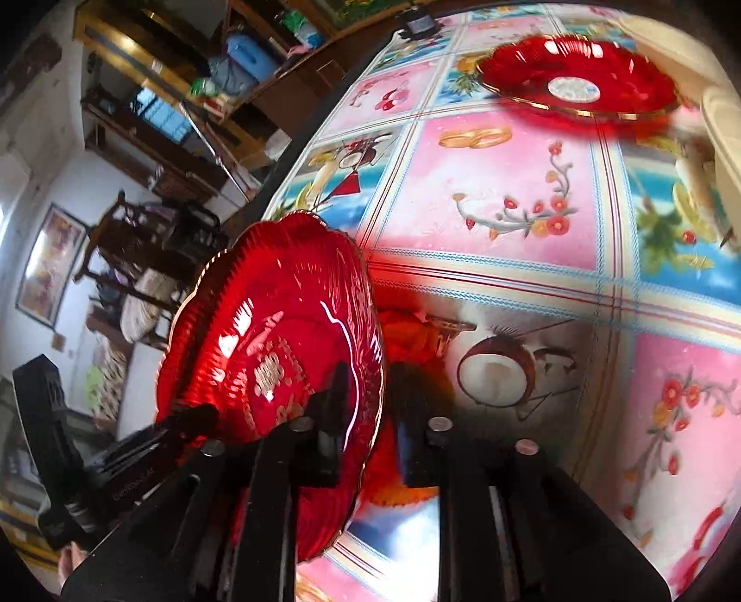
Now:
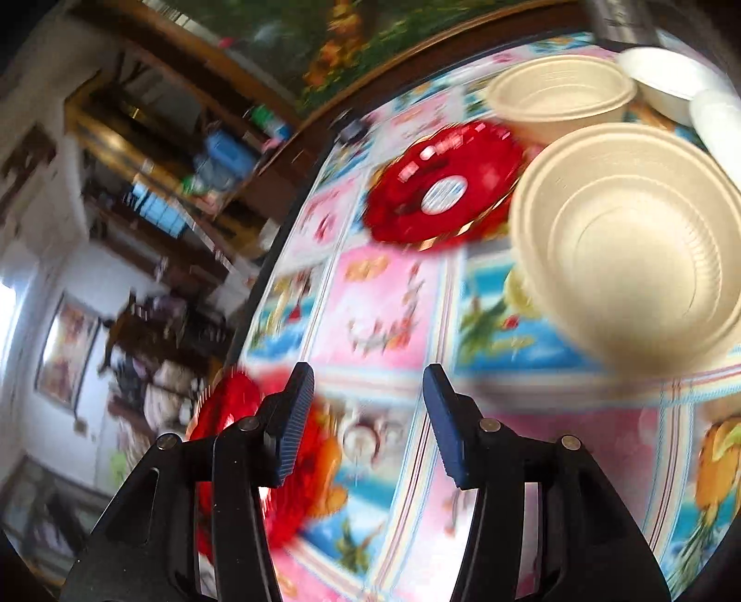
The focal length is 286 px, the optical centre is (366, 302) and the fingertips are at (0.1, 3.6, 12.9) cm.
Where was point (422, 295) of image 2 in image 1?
[573, 179]
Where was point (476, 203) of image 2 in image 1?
[622, 107]
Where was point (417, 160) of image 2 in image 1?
[540, 50]
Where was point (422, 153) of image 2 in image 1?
[545, 45]
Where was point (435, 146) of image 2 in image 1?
[558, 44]
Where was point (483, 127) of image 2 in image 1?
[619, 48]
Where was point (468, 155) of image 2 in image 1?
[597, 67]
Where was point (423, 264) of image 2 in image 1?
[566, 146]
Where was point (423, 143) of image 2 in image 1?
[542, 38]
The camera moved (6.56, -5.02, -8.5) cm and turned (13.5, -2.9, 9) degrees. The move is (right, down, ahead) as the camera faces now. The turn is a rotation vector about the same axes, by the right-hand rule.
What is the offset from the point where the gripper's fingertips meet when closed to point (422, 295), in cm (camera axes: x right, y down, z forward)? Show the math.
Same point in image 1: (573, 179)
Lens distortion: too large to triangulate
Depth by eye ≈ 20.2 cm
Right of the camera = (x − centre x) × depth ÷ focal length = (422 − 366) × 20.2 ÷ 286 = 4.0 cm
Down from the camera = (y − centre y) × depth ÷ focal length = (295 − 302) × 20.2 ÷ 286 = -0.5 cm
Offset = (right, down, depth) − fingertips = (4.0, -0.5, 20.2) − (0.1, 3.6, 12.9) = (3.9, -4.1, 7.3) cm
Would the fingertips close on that exact spot? no
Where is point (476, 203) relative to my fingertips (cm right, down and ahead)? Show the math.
Same point in image 1: (622, 107)
Lens distortion: too large to triangulate
Depth by eye ≈ 20.0 cm
Right of the camera ≈ 8.5 cm
Down from the camera ≈ -7.6 cm
Offset = (right, down, depth) − fingertips = (8.5, -7.6, 20.0) − (0.1, 3.6, 12.9) = (8.4, -11.2, 7.1) cm
Would the fingertips close on that exact spot? no
